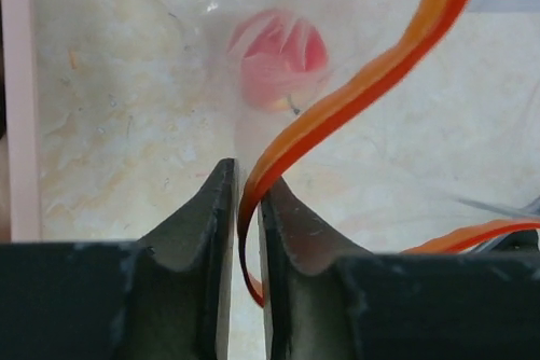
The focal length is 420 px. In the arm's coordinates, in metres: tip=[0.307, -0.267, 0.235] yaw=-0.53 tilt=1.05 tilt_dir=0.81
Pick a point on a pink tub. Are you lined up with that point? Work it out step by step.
Pink tub: pixel (23, 74)
Spot straight below the gripper: (155, 175)
Gap right in the picture ≈ -0.083 m
Gap up in the picture ≈ 0.044 m
Picture right, in the arm's axes = (cos(yaw), sin(yaw)) = (cos(-0.53), sin(-0.53)) = (0.863, -0.506)
Picture up, in the arm's axes = (-sin(yaw), cos(yaw)) = (0.506, 0.863)
Move = gap right · picture right + gap up · picture up = -0.083 · (0.863, -0.506) + 0.044 · (0.506, 0.863) = (-0.049, 0.080) m
New position = tip + move = (0.307, -0.267) + (-0.049, 0.080) = (0.258, -0.187) m
Length of the move = √((-0.049)² + 0.080²) = 0.094 m
Lined up (within 0.02 m)? 0.094 ≥ 0.02, so no
